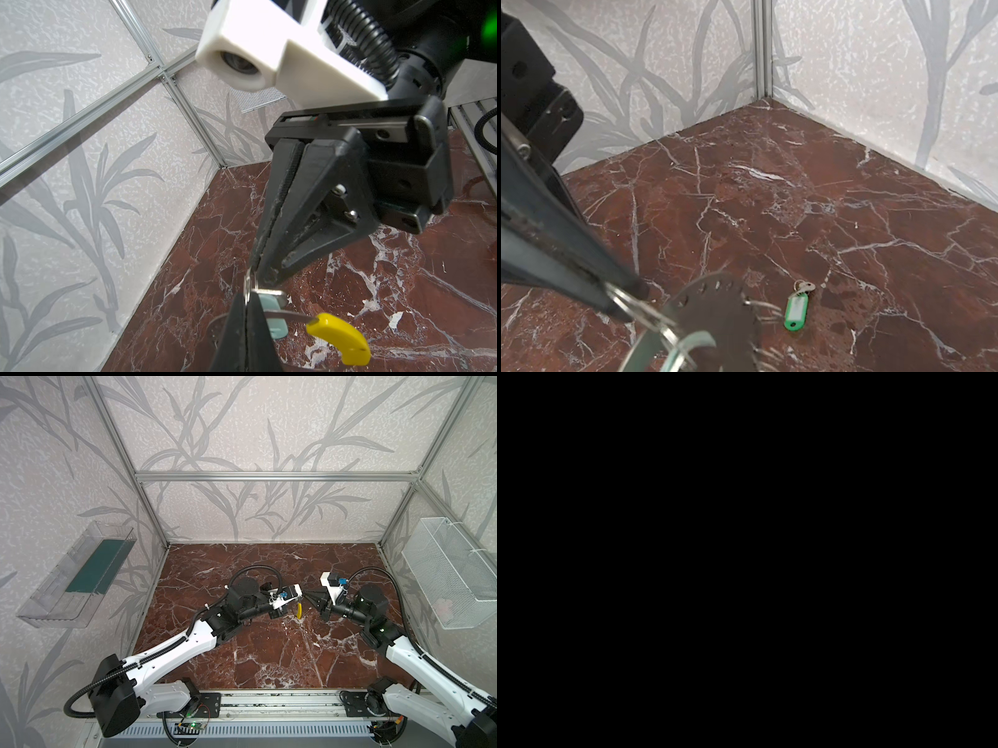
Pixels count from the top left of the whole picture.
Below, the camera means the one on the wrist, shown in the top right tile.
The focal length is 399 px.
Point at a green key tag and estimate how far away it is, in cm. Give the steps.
Location: (796, 313)
Endpoints: (790, 332), (805, 281)
Size in the image = sqrt((805 - 790)^2 + (332 - 281)^2) = 53 px
Physical size: about 6.0 cm
Distance from the camera = focal length * physical size / size in the image = 399 * 6.0 / 53 = 45.2 cm
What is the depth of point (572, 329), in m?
0.452
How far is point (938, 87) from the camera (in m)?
0.584
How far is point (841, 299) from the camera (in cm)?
44.4
